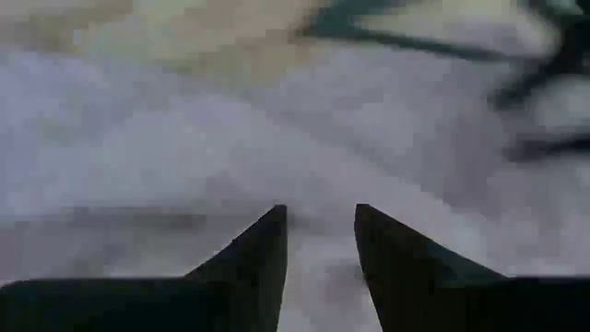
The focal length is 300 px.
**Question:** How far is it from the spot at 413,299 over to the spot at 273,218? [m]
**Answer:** About 0.044 m

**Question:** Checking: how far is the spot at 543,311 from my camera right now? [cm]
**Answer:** About 3.6 cm

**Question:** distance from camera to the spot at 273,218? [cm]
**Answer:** About 9.1 cm

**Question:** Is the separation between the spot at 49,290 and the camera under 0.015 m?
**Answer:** No

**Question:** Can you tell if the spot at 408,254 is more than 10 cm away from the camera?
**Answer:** No

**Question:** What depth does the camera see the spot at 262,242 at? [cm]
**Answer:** About 7.4 cm

